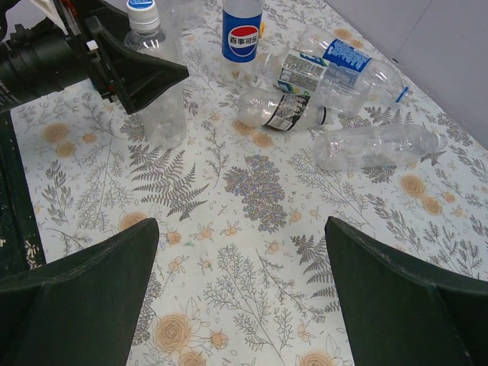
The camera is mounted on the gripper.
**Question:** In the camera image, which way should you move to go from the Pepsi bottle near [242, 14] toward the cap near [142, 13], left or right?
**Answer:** left

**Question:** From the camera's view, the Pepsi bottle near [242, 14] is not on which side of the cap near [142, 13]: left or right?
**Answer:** left

